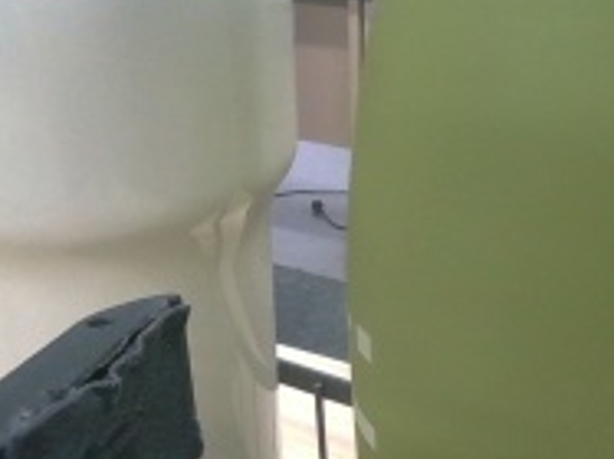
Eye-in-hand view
What's the camera depth reading for point (149, 129) in meters? Round it.
around 0.15 m
Looking at this photo, what's the depth of point (192, 60) in meters? Round it.
around 0.16 m
depth from camera for point (464, 188)
Use meters. Round it.
around 0.11 m
Please determine how far apart point (192, 60) and point (241, 247) are. Use meters. Round it.
around 0.05 m
Give me the depth of point (241, 247). Use meters. Round it.
around 0.19 m
